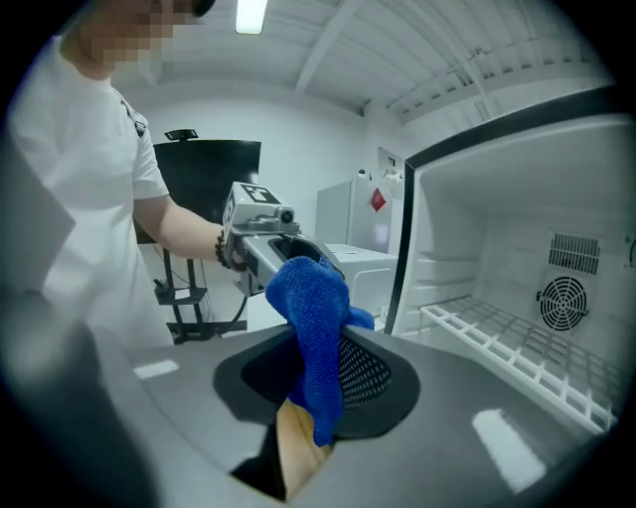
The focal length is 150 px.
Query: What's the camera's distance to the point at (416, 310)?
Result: About 19.9 cm
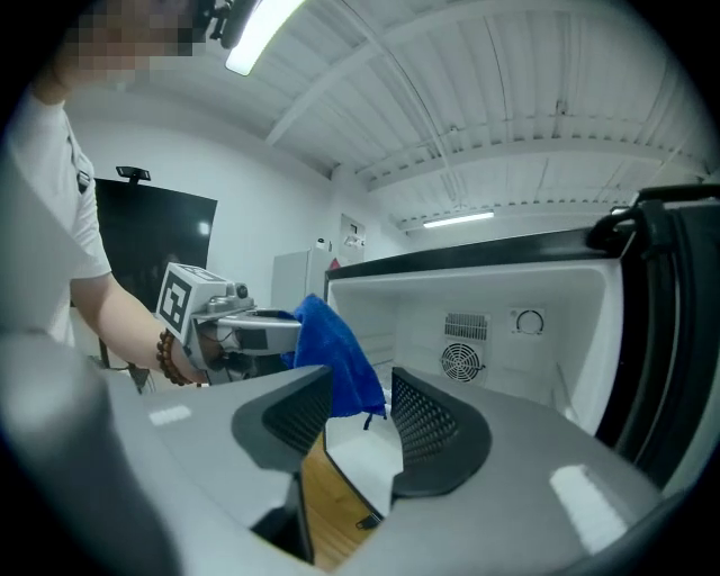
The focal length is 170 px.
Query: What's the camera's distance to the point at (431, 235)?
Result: About 360.5 cm
